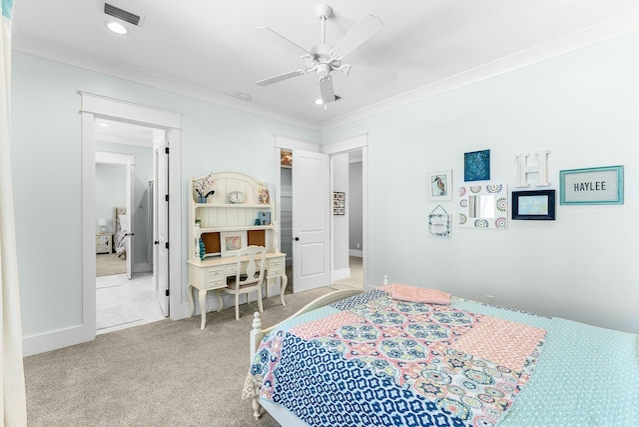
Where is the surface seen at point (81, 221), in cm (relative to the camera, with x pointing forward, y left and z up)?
(286, 237, -8)

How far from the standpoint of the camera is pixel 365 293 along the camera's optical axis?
7.92ft

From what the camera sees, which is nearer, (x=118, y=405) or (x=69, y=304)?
(x=118, y=405)

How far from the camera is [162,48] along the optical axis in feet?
8.83

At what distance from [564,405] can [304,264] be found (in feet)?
12.1

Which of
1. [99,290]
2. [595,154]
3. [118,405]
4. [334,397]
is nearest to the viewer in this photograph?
[334,397]

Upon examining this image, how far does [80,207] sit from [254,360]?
8.05ft

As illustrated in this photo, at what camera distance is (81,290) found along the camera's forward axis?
2867mm

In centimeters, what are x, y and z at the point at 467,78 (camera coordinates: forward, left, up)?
(314, -162, 147)

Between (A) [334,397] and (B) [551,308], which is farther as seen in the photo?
(B) [551,308]

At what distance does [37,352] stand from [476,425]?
356cm

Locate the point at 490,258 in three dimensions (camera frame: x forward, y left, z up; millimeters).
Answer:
(3041, -1812, -475)

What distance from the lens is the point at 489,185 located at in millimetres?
3027

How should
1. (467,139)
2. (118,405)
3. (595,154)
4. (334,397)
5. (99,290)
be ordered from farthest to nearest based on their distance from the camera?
(99,290)
(467,139)
(595,154)
(118,405)
(334,397)

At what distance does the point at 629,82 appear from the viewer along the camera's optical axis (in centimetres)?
229

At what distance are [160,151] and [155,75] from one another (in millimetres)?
953

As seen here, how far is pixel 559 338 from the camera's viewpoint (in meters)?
1.58

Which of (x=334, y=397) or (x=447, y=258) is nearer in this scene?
(x=334, y=397)

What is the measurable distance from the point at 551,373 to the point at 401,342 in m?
0.64

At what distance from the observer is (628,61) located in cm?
229

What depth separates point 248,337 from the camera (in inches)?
118

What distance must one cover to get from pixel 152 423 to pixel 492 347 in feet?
6.80

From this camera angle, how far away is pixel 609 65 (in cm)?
237
